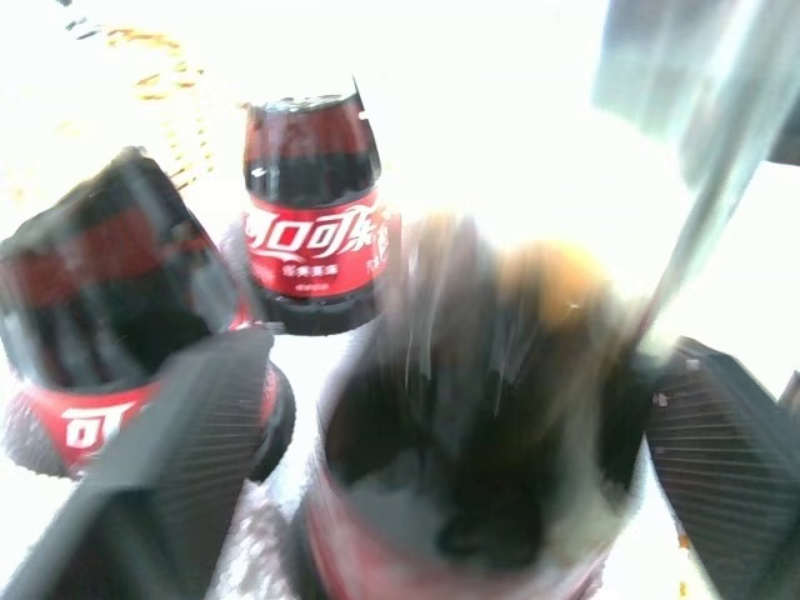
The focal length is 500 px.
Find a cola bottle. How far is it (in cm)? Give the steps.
Location: (318, 224)
Opposite edges: (285, 98), (342, 330)
Size in pixels = √((342 − 285)² + (330 − 98)²) = 239 px
Actual size ≈ 7.5 cm
Distance from the camera = focal length × actual size / size in pixels = 500 × 7.5 / 239 = 15.7 cm
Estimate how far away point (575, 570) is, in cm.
8.5
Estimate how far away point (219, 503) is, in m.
0.072
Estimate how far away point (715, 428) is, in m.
0.071
